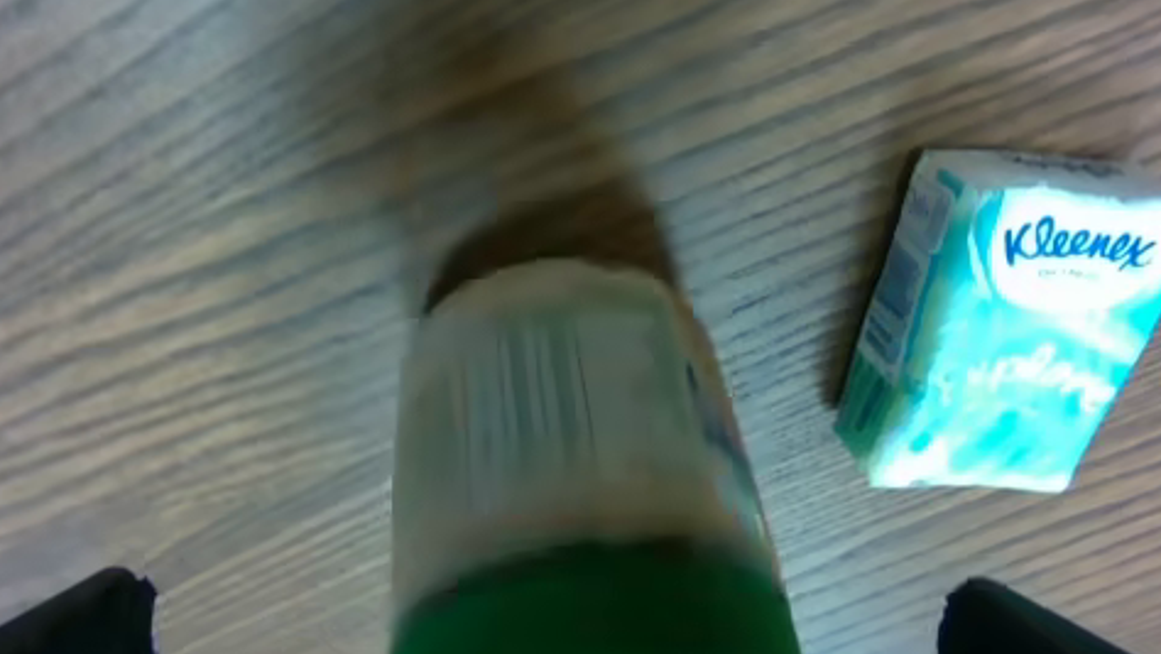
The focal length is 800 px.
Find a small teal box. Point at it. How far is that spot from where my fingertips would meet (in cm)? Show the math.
Where the fingertips would meet: at (566, 615), depth: about 9.5 cm
Small teal box: at (1047, 241), depth: about 15.1 cm
Ahead = object depth - fingertip depth = 15.1 - 9.5 = 5.6 cm
Right of the fingertips: about 9.2 cm
Down from the fingertips: about -5.1 cm
Distance = sqrt(ahead^2 + right^2 + down^2) = sqrt(5.6^2 + 9.2^2 + (-5.1)^2) = 11.9 cm
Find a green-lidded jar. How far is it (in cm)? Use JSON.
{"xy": [593, 647], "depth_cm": 10.2}
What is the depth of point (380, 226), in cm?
16.7
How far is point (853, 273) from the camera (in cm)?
18.2
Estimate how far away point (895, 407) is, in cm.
17.3
